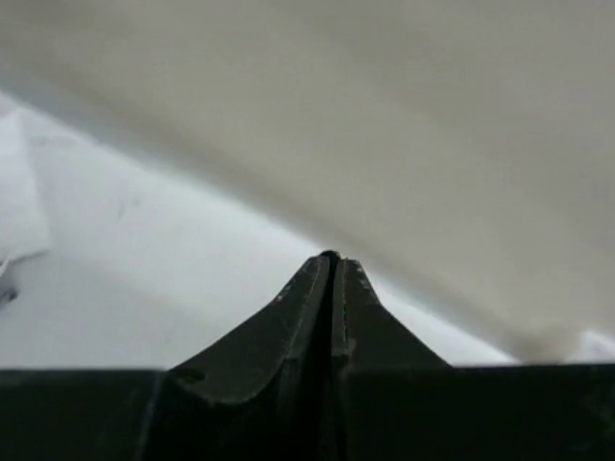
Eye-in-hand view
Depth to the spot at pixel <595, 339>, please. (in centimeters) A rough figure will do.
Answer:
around 81 centimeters
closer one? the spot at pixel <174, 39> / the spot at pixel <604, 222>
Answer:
the spot at pixel <174, 39>
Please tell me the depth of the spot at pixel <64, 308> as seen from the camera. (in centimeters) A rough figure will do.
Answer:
around 50 centimeters
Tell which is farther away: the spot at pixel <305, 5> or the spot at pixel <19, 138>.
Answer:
the spot at pixel <19, 138>
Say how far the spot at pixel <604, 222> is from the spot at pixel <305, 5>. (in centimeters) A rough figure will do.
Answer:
around 41 centimeters
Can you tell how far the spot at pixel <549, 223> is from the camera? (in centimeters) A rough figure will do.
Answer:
around 63 centimeters
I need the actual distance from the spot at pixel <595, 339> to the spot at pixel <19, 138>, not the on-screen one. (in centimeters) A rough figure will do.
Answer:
around 78 centimeters
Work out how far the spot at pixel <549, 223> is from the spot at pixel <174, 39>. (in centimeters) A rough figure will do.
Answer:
around 45 centimeters
